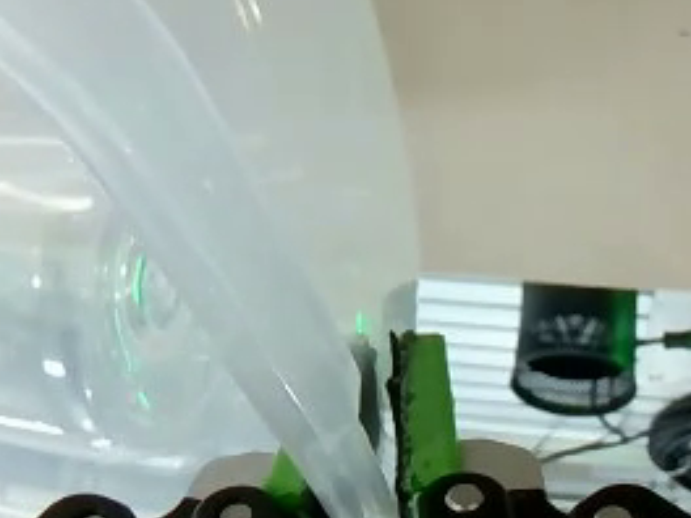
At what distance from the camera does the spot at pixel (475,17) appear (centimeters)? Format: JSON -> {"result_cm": 31.3}
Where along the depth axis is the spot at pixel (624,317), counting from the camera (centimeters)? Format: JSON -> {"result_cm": 58.4}
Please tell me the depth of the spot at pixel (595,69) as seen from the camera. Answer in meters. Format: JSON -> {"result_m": 0.321}
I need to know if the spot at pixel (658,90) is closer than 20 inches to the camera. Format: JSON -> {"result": true}
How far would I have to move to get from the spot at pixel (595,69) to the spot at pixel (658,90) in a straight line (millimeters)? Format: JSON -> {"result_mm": 25}
